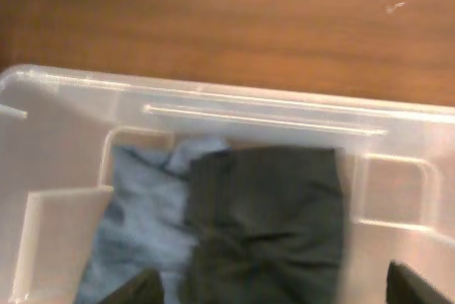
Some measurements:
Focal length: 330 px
Prompt: Tell me the name of whichever is closer to the gripper's fingertips, the container at (275,104) or the blue cloth at (134,236).
Response: the container

Prompt: Compared to the blue cloth at (134,236), is the dark folded cloth at (265,236) more to the left or to the right in this photo?
Response: right

Prompt: vertically in the picture, does the dark folded cloth at (265,236) go down or up to reach the container at (275,104)?
Response: up

Prompt: Is the gripper's fingertip position past the dark folded cloth at (265,236) after moving 10in forward? Return a boolean.
Response: true

